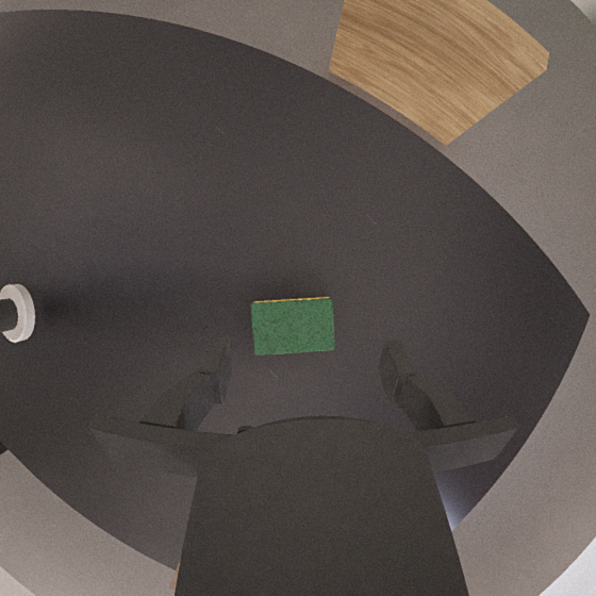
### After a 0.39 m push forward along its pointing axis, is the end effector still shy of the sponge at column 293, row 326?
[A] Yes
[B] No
B

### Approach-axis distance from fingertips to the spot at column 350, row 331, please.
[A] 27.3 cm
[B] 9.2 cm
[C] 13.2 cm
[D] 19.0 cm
D

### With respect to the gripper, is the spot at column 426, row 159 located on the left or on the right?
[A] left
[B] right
B

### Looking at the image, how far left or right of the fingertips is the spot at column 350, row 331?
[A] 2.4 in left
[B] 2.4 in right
B

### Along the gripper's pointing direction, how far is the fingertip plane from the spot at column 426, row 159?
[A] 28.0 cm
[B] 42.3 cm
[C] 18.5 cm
A

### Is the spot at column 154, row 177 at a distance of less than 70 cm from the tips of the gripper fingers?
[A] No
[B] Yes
B

